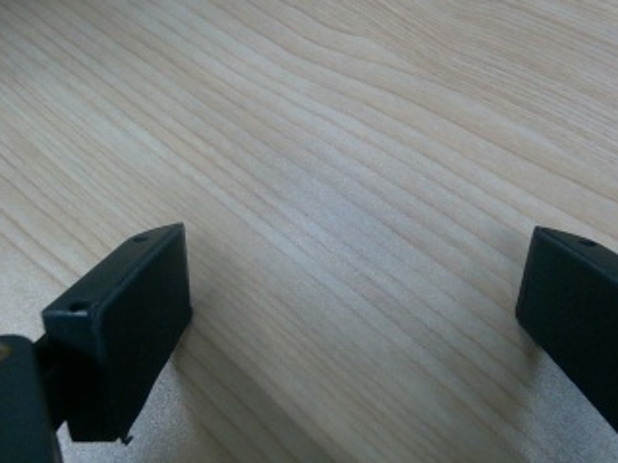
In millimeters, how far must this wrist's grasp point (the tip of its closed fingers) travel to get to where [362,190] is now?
22

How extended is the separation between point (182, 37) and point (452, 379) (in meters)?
0.140

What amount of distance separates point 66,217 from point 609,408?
12.9cm

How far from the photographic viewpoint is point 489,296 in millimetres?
104

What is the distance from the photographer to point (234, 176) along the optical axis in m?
0.121

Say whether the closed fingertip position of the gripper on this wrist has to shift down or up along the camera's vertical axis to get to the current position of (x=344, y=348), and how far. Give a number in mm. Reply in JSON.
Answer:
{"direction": "down", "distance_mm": 19}

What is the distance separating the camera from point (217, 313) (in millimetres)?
102

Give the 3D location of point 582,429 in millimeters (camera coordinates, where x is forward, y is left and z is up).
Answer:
(90, -59, -43)

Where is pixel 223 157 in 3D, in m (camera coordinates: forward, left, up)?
(0.124, 0.025, 0.022)

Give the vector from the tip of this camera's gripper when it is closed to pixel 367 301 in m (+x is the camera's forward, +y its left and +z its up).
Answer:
(-0.009, -0.005, -0.009)

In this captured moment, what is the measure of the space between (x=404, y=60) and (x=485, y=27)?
36 millimetres

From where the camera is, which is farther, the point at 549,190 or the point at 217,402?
the point at 549,190

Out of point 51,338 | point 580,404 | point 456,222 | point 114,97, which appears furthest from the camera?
point 114,97

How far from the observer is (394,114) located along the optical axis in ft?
0.432

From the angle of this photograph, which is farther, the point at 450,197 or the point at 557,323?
the point at 450,197

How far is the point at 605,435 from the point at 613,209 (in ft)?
0.197

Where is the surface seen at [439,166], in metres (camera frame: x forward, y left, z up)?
(0.122, -0.038, 0.019)

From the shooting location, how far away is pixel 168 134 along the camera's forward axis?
129 millimetres

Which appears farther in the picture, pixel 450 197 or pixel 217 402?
pixel 450 197

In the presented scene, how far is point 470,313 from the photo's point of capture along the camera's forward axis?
0.102 meters

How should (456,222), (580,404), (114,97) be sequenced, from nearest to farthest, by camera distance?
(580,404) → (456,222) → (114,97)

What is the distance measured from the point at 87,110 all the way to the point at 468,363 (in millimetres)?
133

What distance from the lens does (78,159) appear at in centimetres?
12.4

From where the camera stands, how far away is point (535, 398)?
0.093 meters

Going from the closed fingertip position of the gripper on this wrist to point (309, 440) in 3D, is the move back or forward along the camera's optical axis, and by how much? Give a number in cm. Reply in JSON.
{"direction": "back", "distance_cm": 2.3}

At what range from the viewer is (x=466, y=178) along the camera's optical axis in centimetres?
12.0
